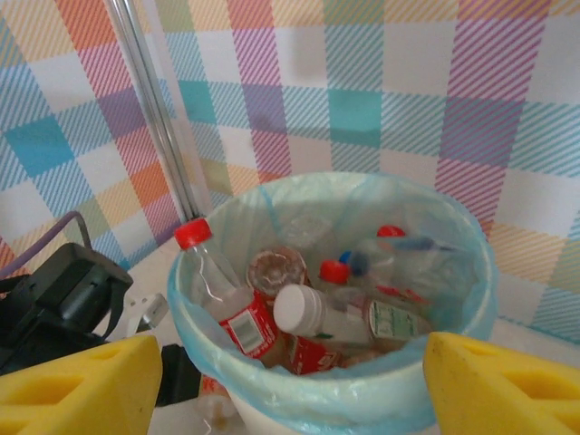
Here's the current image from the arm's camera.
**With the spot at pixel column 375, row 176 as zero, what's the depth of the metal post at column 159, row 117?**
about 40.5cm

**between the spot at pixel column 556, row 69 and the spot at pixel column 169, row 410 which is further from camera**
the spot at pixel column 169, row 410

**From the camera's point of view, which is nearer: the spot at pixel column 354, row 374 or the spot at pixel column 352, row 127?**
the spot at pixel column 354, row 374

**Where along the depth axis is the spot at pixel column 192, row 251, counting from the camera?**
about 32.1cm

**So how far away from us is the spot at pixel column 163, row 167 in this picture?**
about 86.9cm

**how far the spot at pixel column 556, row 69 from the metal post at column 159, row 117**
about 71.5cm

